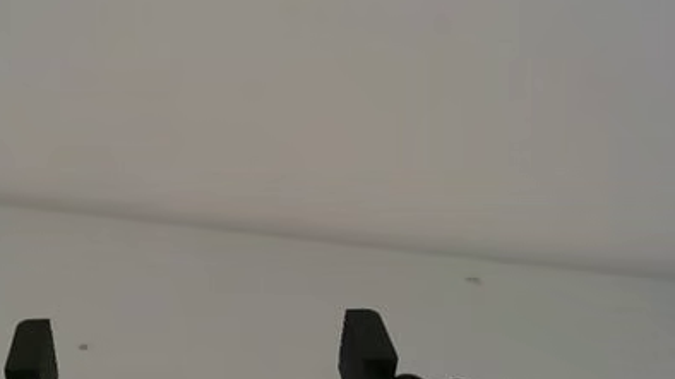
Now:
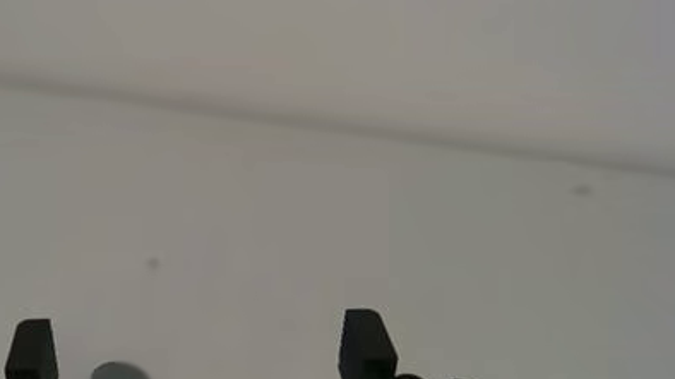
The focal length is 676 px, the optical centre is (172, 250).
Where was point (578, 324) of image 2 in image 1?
[511, 374]
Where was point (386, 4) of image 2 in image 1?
[323, 84]
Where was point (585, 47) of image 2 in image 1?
[502, 123]
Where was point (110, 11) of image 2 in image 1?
[72, 89]
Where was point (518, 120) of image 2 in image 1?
[449, 190]
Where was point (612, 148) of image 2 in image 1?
[536, 215]
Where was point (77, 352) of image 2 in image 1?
out of view
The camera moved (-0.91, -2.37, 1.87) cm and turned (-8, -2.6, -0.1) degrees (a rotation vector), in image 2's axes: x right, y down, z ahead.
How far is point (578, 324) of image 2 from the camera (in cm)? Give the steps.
In image 1: (511, 374)
Lens distortion: small
Corrected for the turn = (511, 374) rotated by (8, 2.6, 0.1) degrees = (544, 281)
Disparity in y = 281 − 324 = -43 px
Pixels from centre = 281 − 250 = 31 px
Depth = (focal length × move down − pixels from centre × move ahead) ÷ disparity = (676 × (-2.37) − 31 × 1.87) ÷ (-43) = (-1602.12 − 57.97) ÷ (-43) = -1660.09 ÷ (-43) = 38.6 cm
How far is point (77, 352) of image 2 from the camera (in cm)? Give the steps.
In image 1: out of view, so can't triangulate
Depth ≈ 36.1 cm
